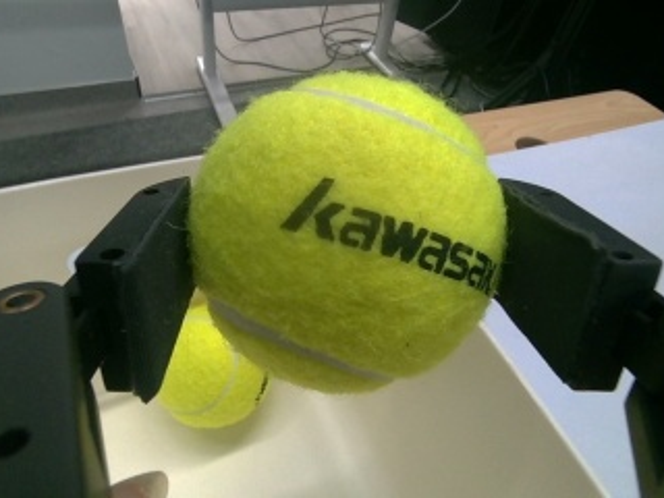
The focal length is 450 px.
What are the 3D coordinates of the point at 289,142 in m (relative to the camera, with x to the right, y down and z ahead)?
(-0.006, -0.016, 0.066)

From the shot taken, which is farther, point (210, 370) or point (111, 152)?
point (111, 152)

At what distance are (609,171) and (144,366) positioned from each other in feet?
1.773

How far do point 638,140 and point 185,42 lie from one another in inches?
76.74

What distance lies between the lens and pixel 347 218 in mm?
64

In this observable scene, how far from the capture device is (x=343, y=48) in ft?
7.063

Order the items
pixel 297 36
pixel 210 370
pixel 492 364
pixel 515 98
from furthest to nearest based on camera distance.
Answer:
pixel 297 36, pixel 515 98, pixel 210 370, pixel 492 364

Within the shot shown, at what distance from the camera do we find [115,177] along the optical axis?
18.4 centimetres

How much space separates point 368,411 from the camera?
0.241 metres

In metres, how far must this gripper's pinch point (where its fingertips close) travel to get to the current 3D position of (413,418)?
0.128

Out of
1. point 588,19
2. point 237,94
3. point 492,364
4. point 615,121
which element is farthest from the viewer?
point 237,94

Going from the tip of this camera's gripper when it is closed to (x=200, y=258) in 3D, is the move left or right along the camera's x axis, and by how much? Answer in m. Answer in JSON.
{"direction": "left", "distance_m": 0.023}

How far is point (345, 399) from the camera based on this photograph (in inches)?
10.11

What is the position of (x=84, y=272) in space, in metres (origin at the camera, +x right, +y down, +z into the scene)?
(-0.039, 0.004, 0.068)

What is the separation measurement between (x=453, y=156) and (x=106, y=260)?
0.182ft

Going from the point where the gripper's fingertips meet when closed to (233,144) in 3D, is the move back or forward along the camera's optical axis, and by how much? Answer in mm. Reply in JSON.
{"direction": "back", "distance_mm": 37}

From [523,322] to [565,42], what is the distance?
66.39 inches

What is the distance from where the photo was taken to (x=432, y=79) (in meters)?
2.040

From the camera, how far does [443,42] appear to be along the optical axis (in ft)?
6.564

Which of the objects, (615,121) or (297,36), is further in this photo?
(297,36)

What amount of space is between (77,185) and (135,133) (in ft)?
4.907

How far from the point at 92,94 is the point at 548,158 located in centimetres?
158.6

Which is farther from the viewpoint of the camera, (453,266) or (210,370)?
(210,370)

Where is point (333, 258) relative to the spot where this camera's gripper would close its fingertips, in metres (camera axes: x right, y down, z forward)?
(0.000, 0.006, -0.043)

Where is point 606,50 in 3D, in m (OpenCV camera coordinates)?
(0.845, -0.611, 1.413)

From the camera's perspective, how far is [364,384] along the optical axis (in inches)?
3.11

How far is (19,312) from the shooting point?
6.5 centimetres
